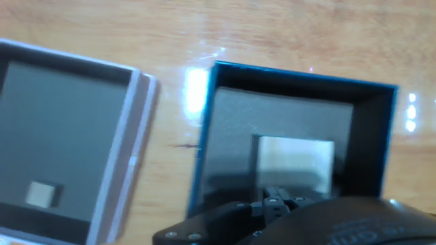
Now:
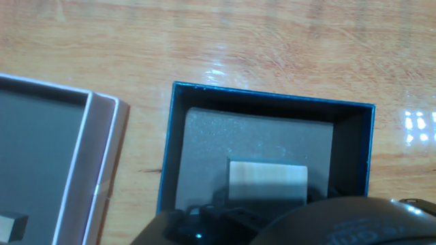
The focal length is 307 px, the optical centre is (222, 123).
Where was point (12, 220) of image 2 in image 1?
[52, 187]
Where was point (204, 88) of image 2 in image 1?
[241, 67]
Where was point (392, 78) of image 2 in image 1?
[408, 62]
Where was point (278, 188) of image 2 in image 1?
[306, 162]
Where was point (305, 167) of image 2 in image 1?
[332, 143]
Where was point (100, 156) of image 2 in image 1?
[137, 130]
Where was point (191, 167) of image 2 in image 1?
[218, 142]
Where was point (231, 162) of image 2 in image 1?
[263, 138]
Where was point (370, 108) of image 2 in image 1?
[392, 89]
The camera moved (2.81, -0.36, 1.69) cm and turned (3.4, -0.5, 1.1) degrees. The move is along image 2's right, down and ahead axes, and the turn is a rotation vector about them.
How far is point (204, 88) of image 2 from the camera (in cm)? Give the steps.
Match in image 1: (241, 67)
Lens distortion: small
With the camera's turn undone = (241, 67) rotated by (-3.4, 0.5, -1.1) degrees = (243, 85)
Parallax in x = 243 - 204 = 39 px
Pixels from centre = 243 - 222 = 21 px
Depth = (focal length * move right - pixels from centre * move ahead) / parallax = (307 * 2.81 - 21 * 1.69) / 39 = (862.67 - 35.49) / 39 = 827.18 / 39 = 21.2 cm
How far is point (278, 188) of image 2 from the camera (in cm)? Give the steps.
Match in image 1: (306, 162)
Lens distortion: small
With the camera's turn undone = (306, 162) rotated by (-3.4, 0.5, -1.1) degrees = (311, 179)
Parallax in x = 311 - 278 = 33 px
Pixels from centre = 311 - 222 = 89 px
Depth = (focal length * move right - pixels from centre * move ahead) / parallax = (307 * 2.81 - 89 * 1.69) / 33 = (862.67 - 150.41) / 33 = 712.26 / 33 = 21.6 cm
